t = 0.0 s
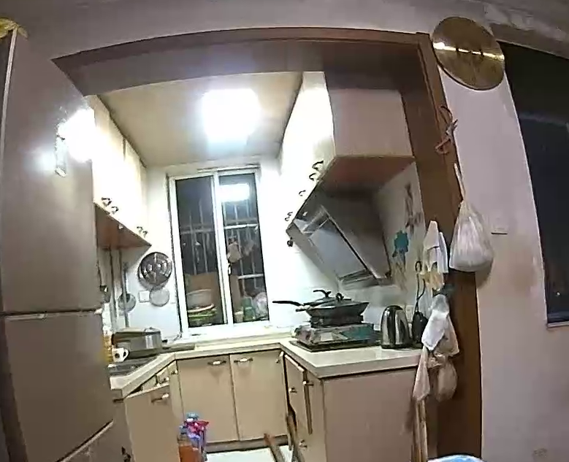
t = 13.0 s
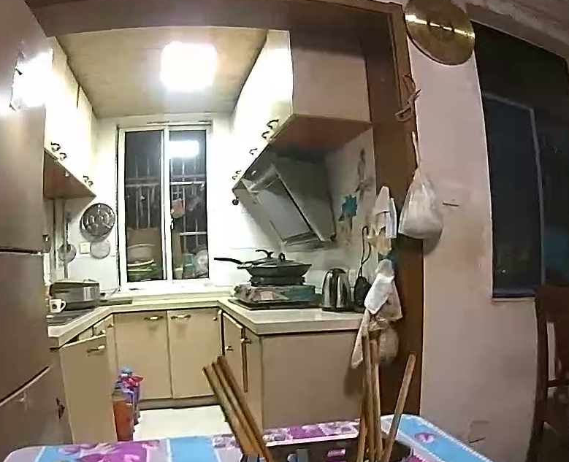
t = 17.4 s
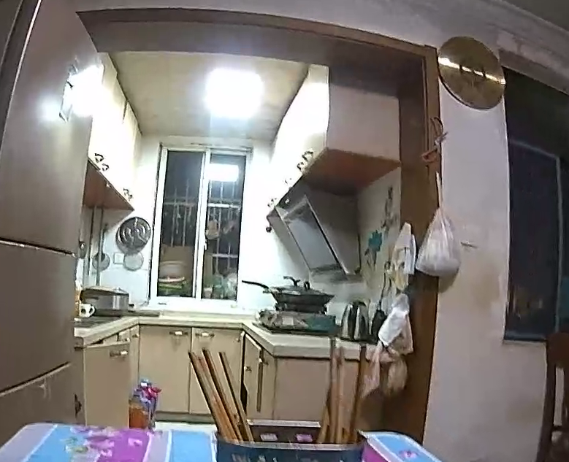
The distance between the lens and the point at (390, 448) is 0.76 m.
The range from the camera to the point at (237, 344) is 3.19 m.
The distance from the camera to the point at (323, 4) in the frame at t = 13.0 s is 1.67 m.
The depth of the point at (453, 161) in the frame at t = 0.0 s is 1.65 m.
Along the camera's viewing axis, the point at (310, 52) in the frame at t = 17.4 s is 1.90 m out.
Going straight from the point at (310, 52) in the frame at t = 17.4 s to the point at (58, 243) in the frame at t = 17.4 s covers 1.32 m.
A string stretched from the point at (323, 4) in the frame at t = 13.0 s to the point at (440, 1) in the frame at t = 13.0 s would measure 0.53 m.
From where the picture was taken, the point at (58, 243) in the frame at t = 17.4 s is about 1.19 m away.
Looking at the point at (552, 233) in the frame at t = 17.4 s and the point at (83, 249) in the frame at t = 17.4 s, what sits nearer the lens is the point at (552, 233) in the frame at t = 17.4 s.
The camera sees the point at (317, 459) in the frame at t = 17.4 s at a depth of 0.37 m.
